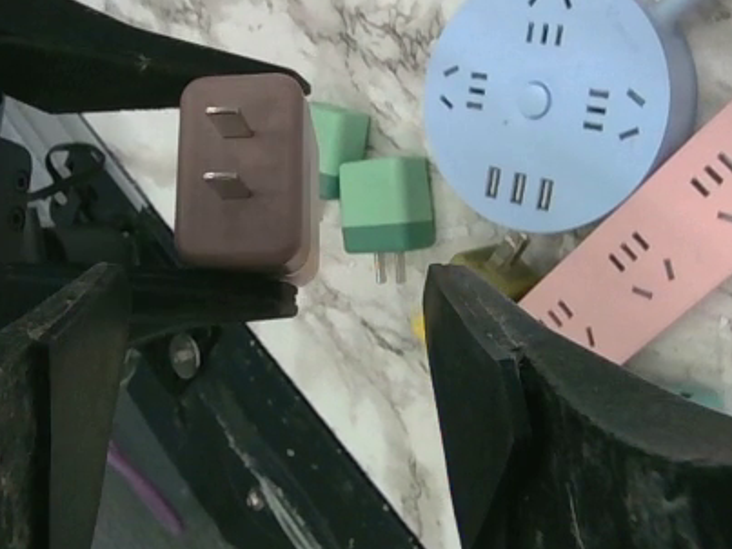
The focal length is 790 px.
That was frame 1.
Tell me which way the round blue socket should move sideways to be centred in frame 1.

Left

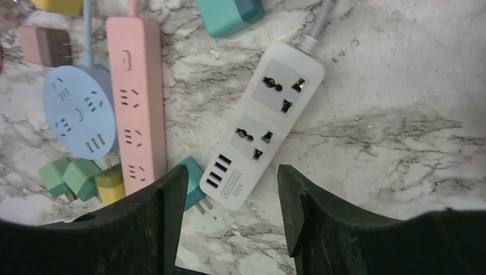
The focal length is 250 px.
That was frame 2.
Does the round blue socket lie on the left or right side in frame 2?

Left

